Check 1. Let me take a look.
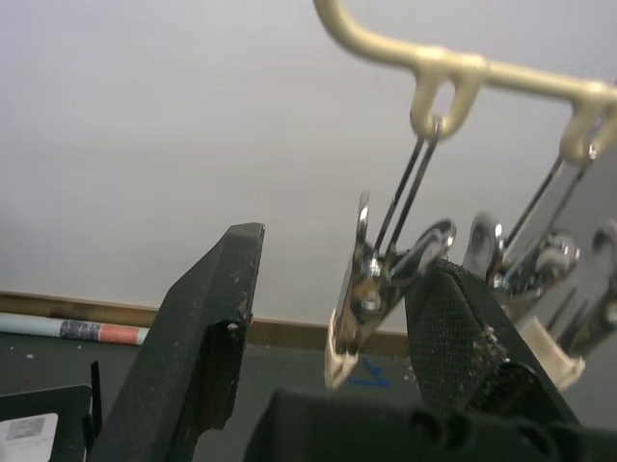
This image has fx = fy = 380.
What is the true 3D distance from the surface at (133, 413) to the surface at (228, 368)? 0.020 m
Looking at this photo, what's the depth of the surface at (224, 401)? 0.070 m
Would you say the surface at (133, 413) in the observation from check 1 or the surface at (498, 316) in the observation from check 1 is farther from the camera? The surface at (498, 316) in the observation from check 1
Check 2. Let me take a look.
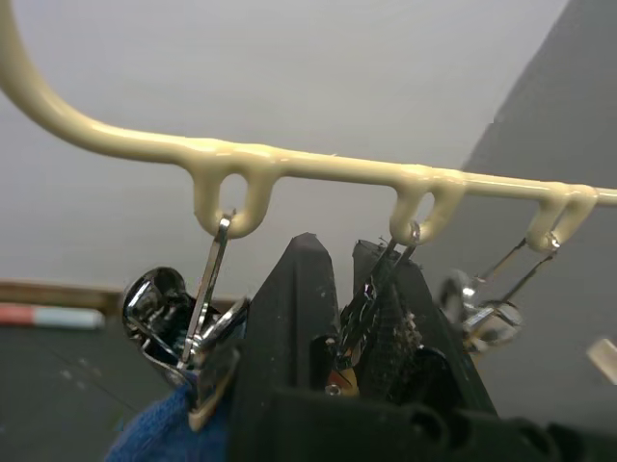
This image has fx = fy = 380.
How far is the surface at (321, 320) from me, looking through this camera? 0.067 m
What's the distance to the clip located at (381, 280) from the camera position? 0.082 m
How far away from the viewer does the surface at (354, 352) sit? 0.081 m
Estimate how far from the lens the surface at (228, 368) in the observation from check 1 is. 0.068 m
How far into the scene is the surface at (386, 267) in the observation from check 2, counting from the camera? 0.084 m
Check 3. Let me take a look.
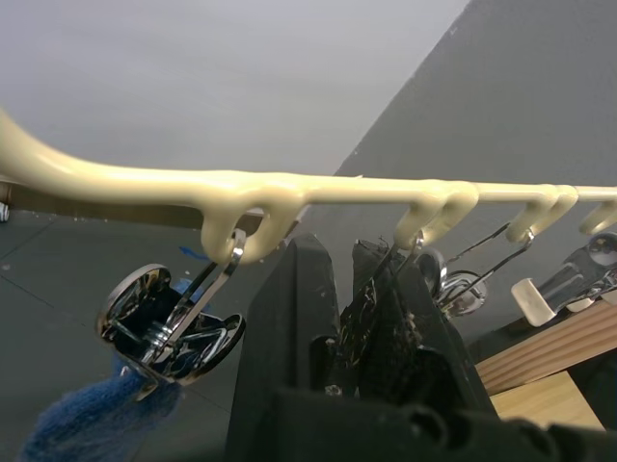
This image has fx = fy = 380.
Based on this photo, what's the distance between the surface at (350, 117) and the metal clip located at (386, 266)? 0.935 m
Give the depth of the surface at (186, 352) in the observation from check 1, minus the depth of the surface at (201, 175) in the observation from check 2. -0.022 m
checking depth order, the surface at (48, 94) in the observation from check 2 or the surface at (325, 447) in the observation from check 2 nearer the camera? The surface at (325, 447) in the observation from check 2
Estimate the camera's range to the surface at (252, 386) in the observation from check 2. 0.062 m
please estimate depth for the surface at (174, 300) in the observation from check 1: 0.068 m
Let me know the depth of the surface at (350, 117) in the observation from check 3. 0.966 m
